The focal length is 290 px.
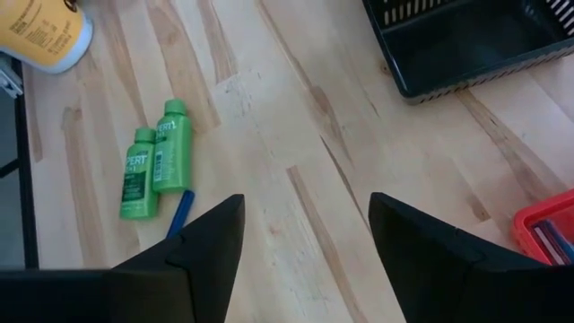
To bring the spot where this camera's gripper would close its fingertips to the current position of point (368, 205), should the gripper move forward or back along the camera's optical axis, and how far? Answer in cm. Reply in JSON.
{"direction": "forward", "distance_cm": 14.1}

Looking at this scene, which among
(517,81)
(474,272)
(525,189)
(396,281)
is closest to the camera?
(474,272)

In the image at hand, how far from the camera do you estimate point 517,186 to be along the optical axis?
0.726ft

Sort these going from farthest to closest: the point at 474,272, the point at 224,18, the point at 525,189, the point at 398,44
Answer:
the point at 224,18
the point at 398,44
the point at 525,189
the point at 474,272

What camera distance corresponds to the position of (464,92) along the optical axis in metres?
0.25

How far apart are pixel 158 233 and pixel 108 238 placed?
0.220ft

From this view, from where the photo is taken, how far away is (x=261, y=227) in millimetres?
273

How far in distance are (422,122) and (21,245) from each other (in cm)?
47.7

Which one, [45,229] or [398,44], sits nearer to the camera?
[398,44]

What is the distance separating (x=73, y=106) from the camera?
0.40 metres

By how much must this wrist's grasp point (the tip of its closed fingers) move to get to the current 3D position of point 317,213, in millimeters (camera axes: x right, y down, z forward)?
(18, 28, 152)

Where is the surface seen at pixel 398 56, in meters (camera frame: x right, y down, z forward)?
(0.106, -0.098, 0.273)

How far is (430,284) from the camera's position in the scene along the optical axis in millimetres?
77

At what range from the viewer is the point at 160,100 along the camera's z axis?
35.1cm

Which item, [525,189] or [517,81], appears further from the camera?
[517,81]

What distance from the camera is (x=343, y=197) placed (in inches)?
10.16

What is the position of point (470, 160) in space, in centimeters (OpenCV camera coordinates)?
(14.9, 0.0, 23.5)

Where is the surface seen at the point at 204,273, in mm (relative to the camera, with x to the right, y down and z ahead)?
(-19, 26, 68)

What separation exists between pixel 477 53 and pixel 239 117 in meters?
0.23

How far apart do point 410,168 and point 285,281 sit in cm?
14.5

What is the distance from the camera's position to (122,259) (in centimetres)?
31.0

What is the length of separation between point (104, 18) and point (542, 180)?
1.808 feet

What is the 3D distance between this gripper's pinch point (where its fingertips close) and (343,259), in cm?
15.5

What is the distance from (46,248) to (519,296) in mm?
447

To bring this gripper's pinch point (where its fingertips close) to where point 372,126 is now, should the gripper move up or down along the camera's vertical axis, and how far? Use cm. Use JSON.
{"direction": "up", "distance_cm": 5.0}

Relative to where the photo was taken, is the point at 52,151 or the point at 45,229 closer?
the point at 45,229

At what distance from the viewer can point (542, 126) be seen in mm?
226
